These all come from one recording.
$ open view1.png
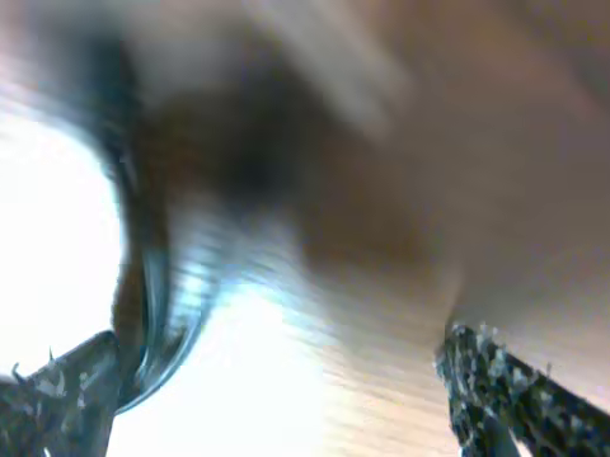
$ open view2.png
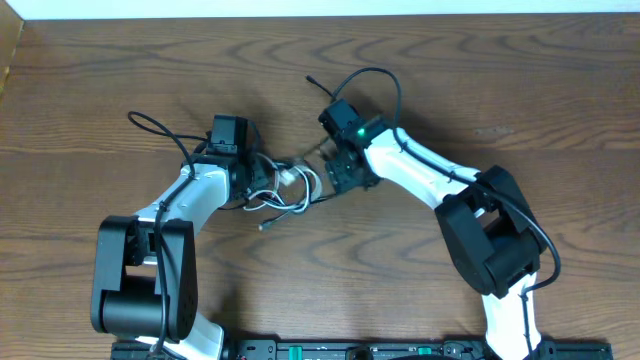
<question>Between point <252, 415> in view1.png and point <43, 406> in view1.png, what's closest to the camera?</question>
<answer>point <43, 406> in view1.png</answer>
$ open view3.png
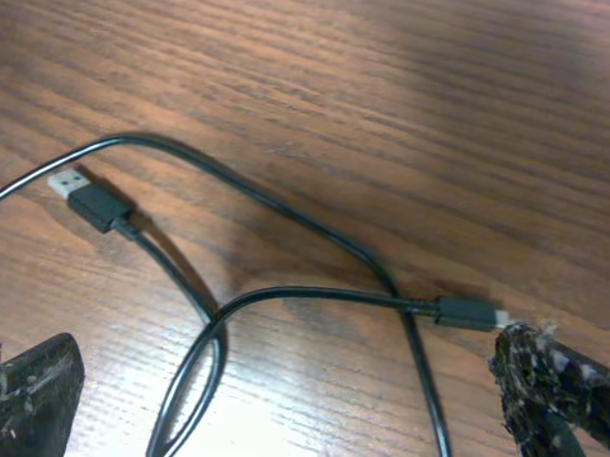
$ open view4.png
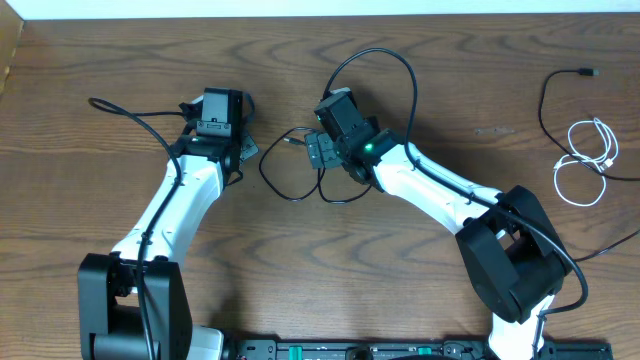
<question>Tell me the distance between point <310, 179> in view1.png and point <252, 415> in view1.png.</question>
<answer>around 0.065 meters</answer>
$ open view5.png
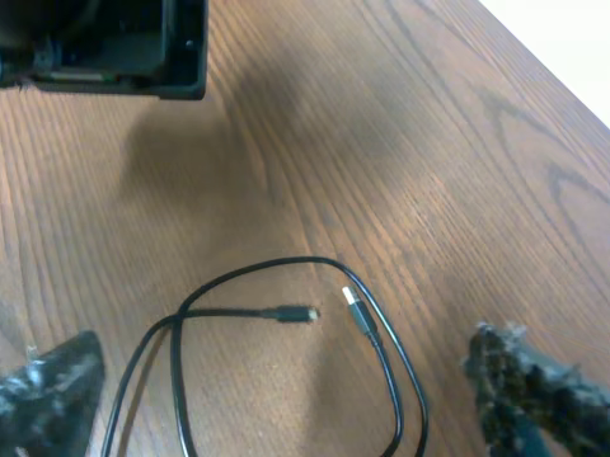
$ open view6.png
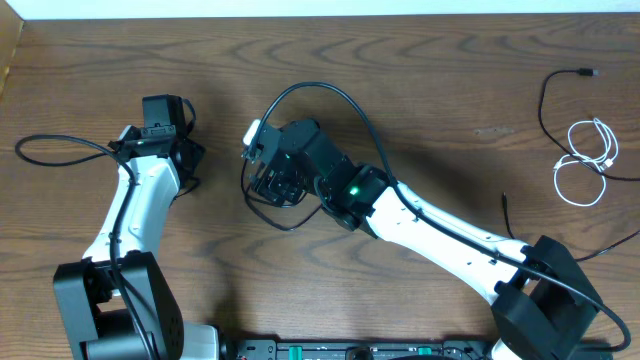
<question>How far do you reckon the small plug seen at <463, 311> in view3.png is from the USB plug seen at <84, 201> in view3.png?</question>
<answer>around 0.152 meters</answer>
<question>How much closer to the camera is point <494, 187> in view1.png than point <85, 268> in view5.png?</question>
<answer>0.180 meters</answer>
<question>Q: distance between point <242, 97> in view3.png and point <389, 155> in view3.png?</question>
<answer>around 0.068 meters</answer>
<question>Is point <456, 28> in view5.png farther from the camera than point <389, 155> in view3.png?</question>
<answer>yes</answer>
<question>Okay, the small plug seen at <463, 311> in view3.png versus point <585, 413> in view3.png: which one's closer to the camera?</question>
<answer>point <585, 413> in view3.png</answer>
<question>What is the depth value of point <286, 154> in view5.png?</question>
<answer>around 0.340 meters</answer>
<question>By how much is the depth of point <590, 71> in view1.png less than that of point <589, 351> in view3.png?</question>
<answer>0.080 meters</answer>
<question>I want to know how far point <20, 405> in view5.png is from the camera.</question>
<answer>around 0.062 meters</answer>
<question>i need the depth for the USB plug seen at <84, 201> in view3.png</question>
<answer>around 0.159 meters</answer>
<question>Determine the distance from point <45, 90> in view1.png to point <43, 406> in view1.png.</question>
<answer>around 0.057 meters</answer>
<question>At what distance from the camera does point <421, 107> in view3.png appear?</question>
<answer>around 0.176 meters</answer>
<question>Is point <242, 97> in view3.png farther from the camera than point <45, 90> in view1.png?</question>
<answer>yes</answer>
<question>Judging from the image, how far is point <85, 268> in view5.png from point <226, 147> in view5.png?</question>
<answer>around 0.141 meters</answer>
